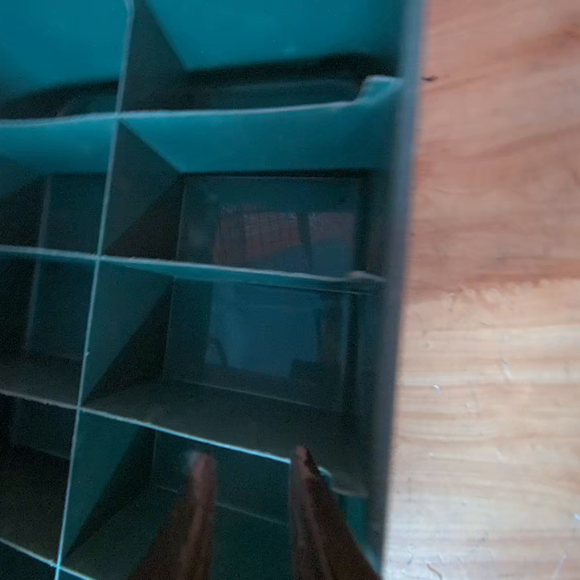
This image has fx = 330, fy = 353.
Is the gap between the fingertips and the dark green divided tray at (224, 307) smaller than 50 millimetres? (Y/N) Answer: N
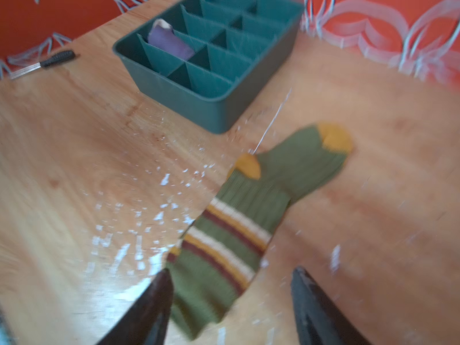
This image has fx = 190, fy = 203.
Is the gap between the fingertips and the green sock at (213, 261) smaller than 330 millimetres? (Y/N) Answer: Y
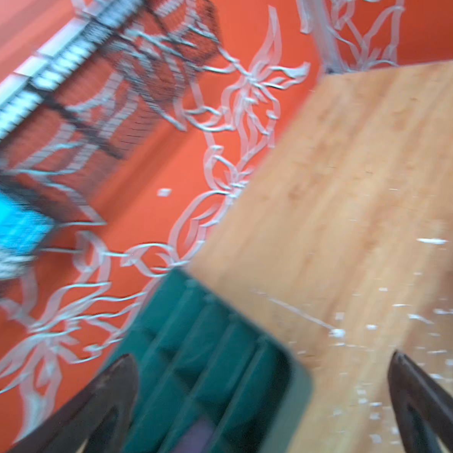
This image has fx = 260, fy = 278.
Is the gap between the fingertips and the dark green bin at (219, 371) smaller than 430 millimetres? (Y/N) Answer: Y
